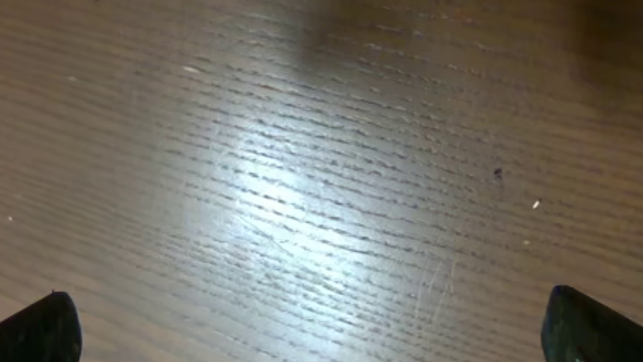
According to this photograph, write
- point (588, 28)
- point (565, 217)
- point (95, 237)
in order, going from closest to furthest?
point (588, 28), point (565, 217), point (95, 237)

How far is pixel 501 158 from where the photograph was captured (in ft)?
0.477

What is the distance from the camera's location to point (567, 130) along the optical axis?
0.139 m

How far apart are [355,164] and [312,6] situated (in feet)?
0.161

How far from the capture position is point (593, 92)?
13.4 cm

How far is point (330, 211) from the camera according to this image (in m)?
0.163

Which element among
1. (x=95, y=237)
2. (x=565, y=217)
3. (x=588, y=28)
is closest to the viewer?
(x=588, y=28)

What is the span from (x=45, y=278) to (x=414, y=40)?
0.173 metres

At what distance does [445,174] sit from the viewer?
15.1 centimetres

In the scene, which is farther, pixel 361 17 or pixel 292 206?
pixel 292 206

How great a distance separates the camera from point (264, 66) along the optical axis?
14.8cm

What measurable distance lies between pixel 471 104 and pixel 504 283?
0.196 ft

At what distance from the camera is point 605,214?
14.6 cm

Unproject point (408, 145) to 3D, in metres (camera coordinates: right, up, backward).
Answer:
(0.026, 0.011, -0.149)

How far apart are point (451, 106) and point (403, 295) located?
6.7 centimetres

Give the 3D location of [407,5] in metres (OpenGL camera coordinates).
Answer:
(0.023, 0.048, -0.134)

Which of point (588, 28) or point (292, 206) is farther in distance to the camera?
point (292, 206)

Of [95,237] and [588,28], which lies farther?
[95,237]

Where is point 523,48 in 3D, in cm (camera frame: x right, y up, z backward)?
(5.4, 3.6, -13.3)

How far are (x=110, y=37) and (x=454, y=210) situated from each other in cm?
12.1

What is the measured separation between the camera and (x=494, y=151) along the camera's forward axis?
0.145 meters

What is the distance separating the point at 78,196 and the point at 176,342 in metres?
0.070

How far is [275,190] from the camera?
0.538 ft
